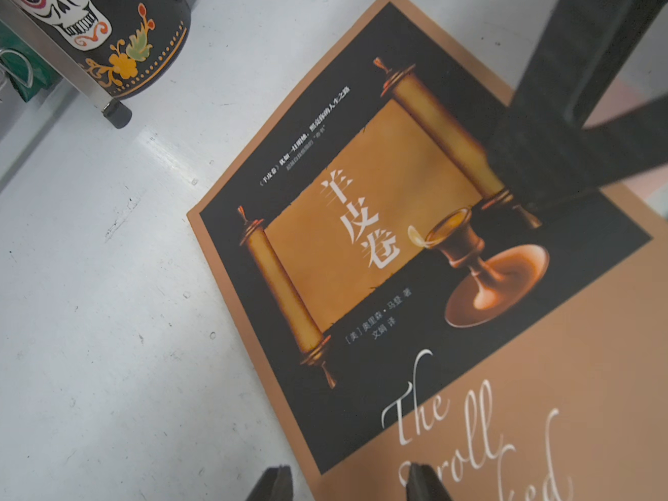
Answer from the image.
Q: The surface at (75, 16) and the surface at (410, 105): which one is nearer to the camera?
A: the surface at (410, 105)
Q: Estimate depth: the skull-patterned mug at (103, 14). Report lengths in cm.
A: approximately 21.0 cm
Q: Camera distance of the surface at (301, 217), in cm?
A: approximately 17.5 cm
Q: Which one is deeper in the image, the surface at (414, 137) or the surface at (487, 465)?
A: the surface at (414, 137)
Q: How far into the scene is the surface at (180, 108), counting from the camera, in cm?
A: approximately 24.3 cm
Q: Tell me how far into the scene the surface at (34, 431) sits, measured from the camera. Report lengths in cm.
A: approximately 19.4 cm
